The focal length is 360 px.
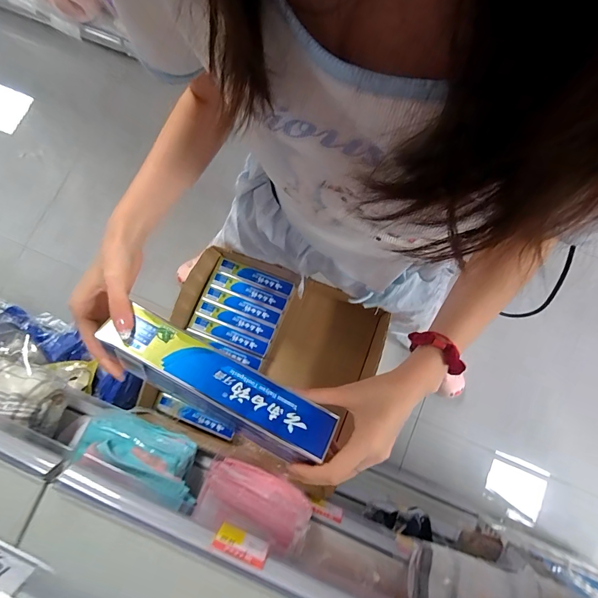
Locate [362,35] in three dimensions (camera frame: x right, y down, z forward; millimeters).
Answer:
(28, -117, 158)

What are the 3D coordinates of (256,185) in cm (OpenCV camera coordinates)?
(-5.6, -14.9, 47.0)

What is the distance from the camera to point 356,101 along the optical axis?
7.01 inches

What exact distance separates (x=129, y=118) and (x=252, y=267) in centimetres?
124.8

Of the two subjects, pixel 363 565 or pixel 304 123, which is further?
pixel 363 565

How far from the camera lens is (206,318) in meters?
0.800

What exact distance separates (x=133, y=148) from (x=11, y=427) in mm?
1386

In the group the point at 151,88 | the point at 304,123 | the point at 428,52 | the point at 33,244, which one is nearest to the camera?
the point at 428,52

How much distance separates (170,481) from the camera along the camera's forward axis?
0.565 meters

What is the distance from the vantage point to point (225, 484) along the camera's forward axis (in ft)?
1.912

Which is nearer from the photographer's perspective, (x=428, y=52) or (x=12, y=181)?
(x=428, y=52)

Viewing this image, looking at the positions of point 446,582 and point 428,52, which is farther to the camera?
point 446,582

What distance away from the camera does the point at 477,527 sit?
103.0 cm

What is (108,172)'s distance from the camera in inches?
61.14

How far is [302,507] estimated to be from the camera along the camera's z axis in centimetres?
61.2

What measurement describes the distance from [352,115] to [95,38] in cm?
191.8

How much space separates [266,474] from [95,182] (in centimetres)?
146.0

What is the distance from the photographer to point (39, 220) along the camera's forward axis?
145.3 cm

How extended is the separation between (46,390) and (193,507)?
0.326 m

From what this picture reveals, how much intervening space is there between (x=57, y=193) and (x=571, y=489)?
2.290 m

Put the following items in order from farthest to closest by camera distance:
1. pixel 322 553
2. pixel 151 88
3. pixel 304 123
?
pixel 151 88, pixel 322 553, pixel 304 123

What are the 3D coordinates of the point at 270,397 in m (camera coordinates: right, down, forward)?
(-0.026, 0.089, 0.325)

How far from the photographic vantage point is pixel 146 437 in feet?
1.986
